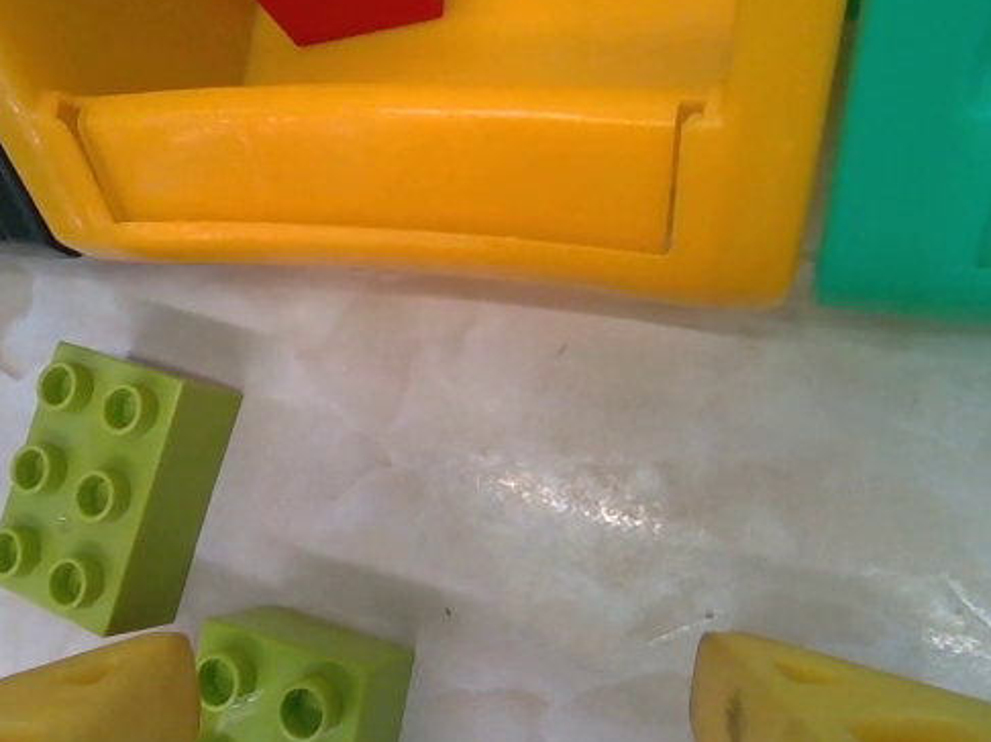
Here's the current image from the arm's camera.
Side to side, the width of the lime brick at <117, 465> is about 37 millimetres.
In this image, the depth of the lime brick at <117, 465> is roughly 146 millimetres.
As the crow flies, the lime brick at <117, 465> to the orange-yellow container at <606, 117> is 105 millimetres.
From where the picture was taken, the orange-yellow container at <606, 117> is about 97 millimetres away.
